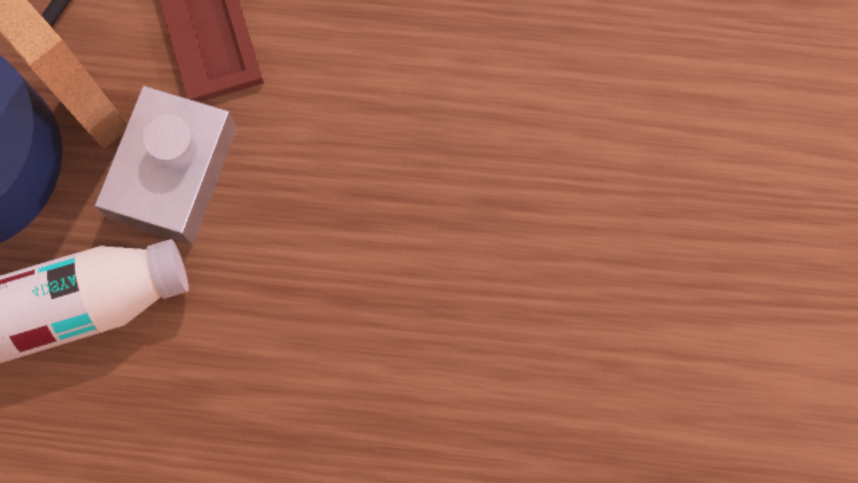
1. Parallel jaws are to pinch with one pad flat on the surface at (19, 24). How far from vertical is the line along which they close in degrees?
0
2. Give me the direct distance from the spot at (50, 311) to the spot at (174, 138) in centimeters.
11.2
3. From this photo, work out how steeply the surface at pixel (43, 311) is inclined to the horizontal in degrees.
23
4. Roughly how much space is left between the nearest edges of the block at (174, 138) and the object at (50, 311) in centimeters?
0.4
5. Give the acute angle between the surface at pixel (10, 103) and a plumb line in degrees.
90
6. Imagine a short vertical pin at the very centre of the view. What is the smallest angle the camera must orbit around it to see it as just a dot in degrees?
14
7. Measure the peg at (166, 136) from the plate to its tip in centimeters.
1.8
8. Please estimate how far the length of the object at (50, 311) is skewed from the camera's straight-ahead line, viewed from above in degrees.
73
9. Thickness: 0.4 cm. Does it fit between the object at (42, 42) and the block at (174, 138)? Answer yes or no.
yes
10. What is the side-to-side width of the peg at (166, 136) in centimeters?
2.6
